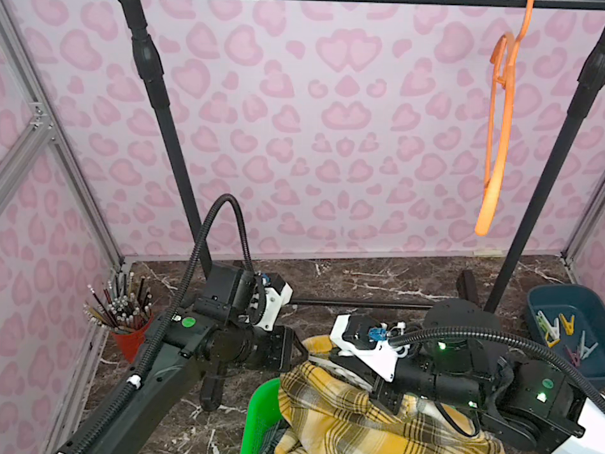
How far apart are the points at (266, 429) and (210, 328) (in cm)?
37.3
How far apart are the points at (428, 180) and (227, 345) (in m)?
0.71
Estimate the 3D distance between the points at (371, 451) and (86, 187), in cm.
85.9
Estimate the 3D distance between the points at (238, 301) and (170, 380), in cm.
15.5
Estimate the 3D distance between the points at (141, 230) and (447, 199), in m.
0.77
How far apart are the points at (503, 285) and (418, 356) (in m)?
0.44
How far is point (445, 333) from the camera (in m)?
0.46
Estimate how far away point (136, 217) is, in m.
1.19
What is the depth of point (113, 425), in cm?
45.9
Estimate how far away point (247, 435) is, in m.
0.83
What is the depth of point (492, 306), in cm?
95.7
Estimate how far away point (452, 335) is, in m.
0.46
